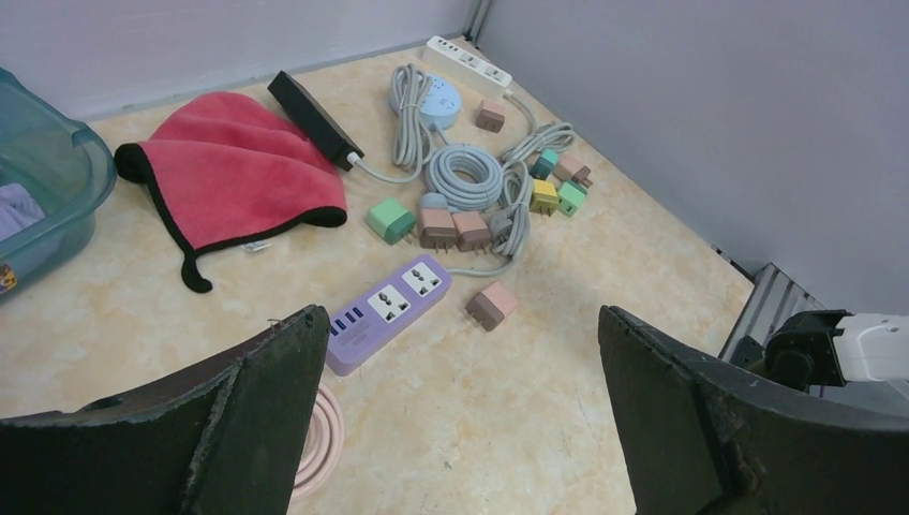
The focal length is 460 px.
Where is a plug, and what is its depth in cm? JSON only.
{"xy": [493, 303], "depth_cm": 52.0}
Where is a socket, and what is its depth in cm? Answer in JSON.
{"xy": [472, 70], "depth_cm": 79.7}
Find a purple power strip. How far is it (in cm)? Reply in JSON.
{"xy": [370, 321], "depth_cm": 45.3}
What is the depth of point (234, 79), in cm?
65.1
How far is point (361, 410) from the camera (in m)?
0.43
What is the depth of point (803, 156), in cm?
70.0
